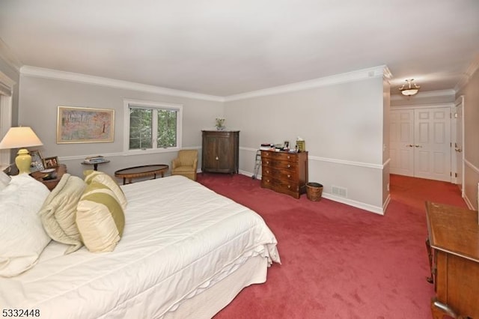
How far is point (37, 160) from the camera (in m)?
3.041
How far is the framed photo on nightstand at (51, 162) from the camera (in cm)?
327.1
